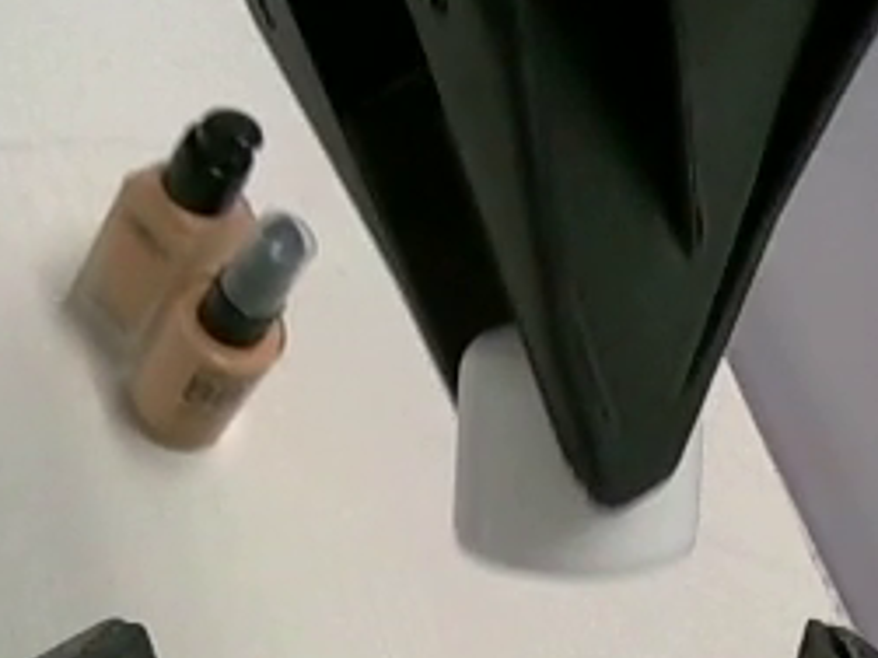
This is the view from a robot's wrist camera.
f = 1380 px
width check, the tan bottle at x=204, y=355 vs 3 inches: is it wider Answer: no
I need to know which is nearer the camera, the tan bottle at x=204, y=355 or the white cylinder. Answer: The white cylinder is closer.
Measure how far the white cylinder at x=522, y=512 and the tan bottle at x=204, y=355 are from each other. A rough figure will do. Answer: They're about 10 inches apart.
